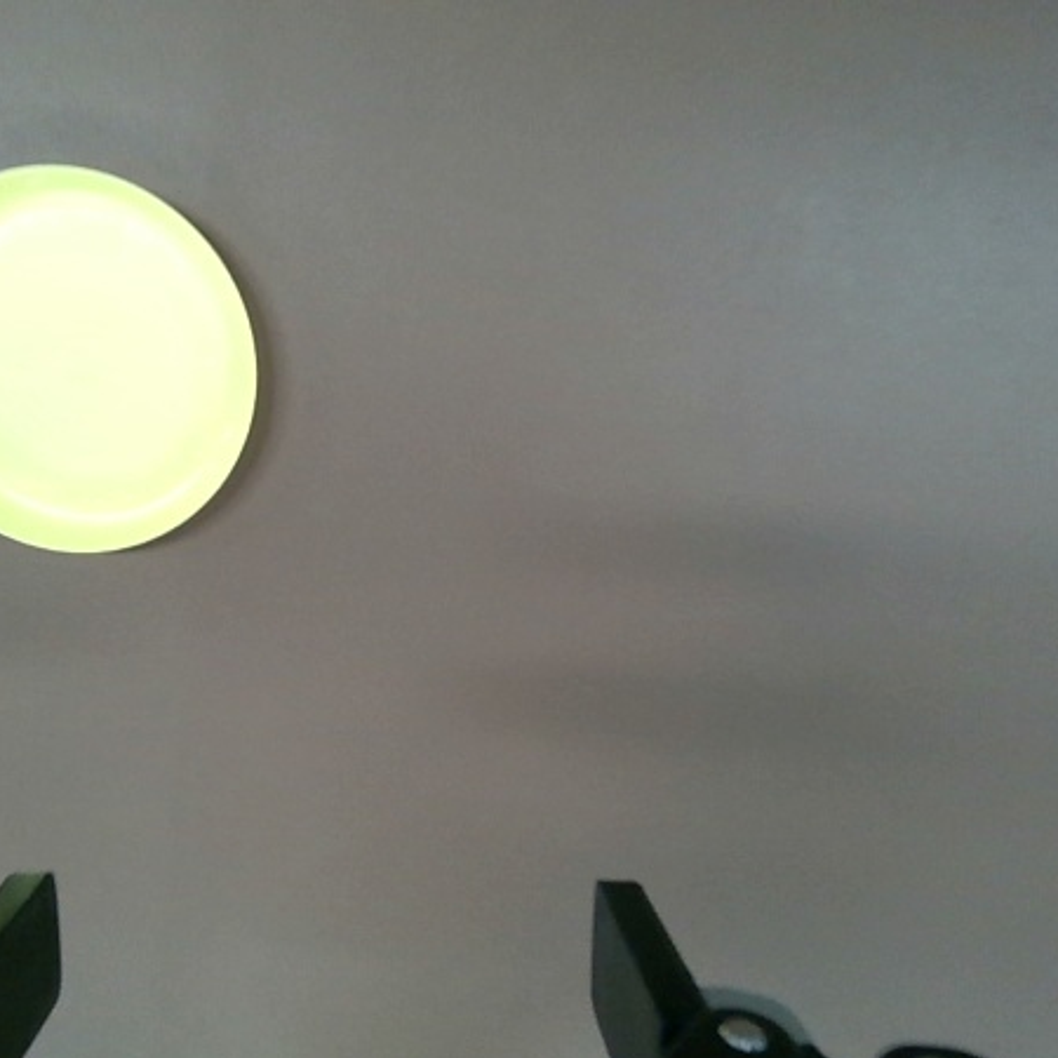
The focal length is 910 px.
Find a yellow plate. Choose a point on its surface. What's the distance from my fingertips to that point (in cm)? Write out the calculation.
Where the fingertips would meet: at (336, 899), depth ≈ 16.4 cm
Yellow plate: at (69, 346), depth ≈ 44.9 cm
Forward = object depth − fingertip depth = 44.9 − 16.4 = 28.5 cm
Right of the fingertips ≈ -15.1 cm
Down from the fingertips ≈ -16.9 cm
Total distance = √(forward² + right² + down²) = √(28.5² + (-15.1)² + (-16.9)²) = 36.4 cm
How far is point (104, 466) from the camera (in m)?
0.464
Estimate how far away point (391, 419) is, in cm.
46.0
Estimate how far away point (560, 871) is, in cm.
52.8
